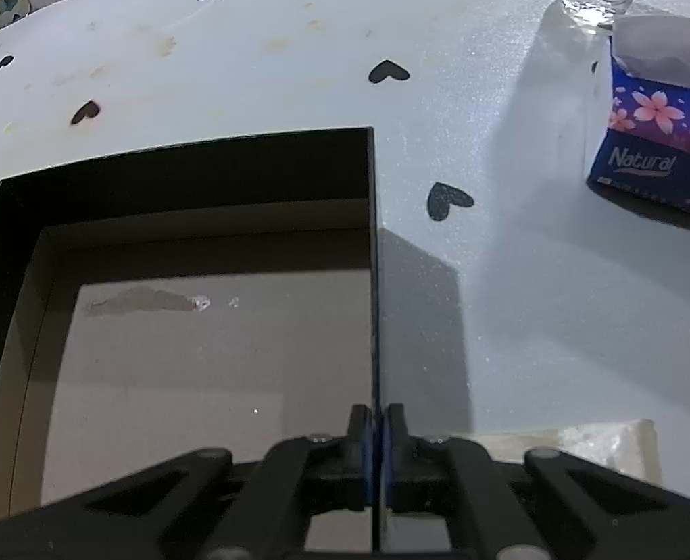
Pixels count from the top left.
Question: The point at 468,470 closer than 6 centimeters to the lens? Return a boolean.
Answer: false

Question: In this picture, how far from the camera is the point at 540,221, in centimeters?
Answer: It's 24.5 centimeters away.

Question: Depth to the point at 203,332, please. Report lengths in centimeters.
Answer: About 23.4 centimeters.

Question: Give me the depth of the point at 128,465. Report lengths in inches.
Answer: 8.1 inches.

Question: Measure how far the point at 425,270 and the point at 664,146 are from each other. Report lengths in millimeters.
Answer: roughly 136 millimeters

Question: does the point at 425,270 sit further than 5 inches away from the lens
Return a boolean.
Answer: true

